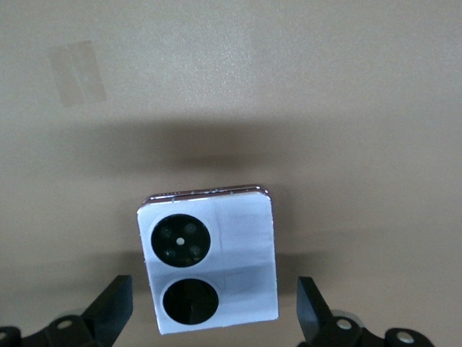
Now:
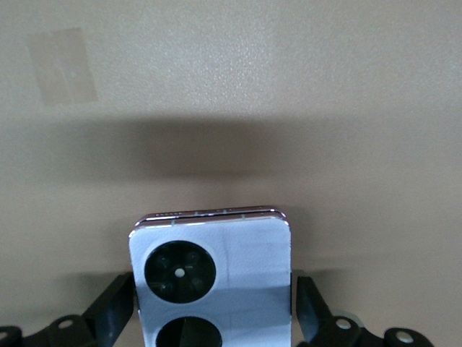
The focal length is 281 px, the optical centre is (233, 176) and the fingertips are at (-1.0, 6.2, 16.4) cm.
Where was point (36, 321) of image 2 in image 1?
[61, 294]
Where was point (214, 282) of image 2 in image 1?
[209, 249]
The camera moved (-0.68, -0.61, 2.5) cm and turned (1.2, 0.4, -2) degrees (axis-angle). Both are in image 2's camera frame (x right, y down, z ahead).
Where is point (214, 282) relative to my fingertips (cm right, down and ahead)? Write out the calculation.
In image 1: (209, 249)
Lens distortion: small
Corrected for the turn = (209, 249) rotated by (-1.2, -0.4, 2) degrees = (204, 254)
Disparity in y = 254 - 282 = -28 px
Pixels from centre = 254 - 176 = 78 px
Depth = (focal length * move down - pixels from centre * move ahead) / disparity = (281 * (-0.61) - 78 * 2.5) / (-28) = (-171.41 - 195) / (-28) = -366.41 / (-28) = 13.1 cm
Right of the camera = (x - centre x) * depth / focal length = (214 - 233) * 13.1 / 281 = -0.9 cm
Down from the camera = (y - centre y) * depth / focal length = (282 - 176) * 13.1 / 281 = 4.9 cm
From the fingertips = (right, down, depth) - fingertips = (-0.9, 4.9, 13.1) - (-1.0, 6.2, 16.4) = (0.1, -1.3, -3.3) cm
Between the fingers? maybe
